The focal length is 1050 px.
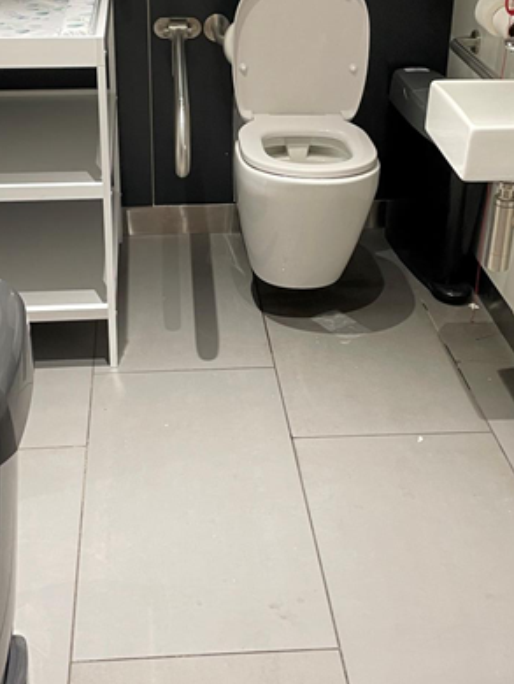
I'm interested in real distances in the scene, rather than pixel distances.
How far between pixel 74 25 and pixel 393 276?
1247mm

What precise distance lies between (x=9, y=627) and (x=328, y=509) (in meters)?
0.75

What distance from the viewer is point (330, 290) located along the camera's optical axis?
3.01 meters

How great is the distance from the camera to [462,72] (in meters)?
3.03

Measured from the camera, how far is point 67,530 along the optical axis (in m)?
2.10

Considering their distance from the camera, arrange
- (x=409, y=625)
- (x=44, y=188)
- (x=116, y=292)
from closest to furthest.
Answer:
(x=409, y=625)
(x=44, y=188)
(x=116, y=292)

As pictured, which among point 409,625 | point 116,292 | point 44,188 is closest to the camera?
point 409,625

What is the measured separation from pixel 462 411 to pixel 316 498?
480 mm

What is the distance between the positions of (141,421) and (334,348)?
575mm

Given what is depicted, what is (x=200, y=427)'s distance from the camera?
94.9 inches

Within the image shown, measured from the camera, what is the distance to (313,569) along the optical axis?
202cm

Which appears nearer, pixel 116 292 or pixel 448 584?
pixel 448 584

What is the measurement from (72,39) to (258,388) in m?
0.93

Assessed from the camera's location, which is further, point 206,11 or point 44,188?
point 206,11

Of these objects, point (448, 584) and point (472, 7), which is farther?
point (472, 7)

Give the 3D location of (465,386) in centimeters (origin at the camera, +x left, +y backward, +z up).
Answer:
(-50, -257, -10)

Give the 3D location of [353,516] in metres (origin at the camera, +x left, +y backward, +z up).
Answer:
(-0.19, -2.14, -0.34)

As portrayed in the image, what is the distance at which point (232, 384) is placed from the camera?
8.42ft

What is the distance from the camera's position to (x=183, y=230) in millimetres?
3334

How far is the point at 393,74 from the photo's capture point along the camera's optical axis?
316cm

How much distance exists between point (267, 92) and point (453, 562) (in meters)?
1.45

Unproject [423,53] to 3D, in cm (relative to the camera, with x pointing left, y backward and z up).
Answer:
(-51, -317, 89)

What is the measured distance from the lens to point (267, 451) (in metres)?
2.33
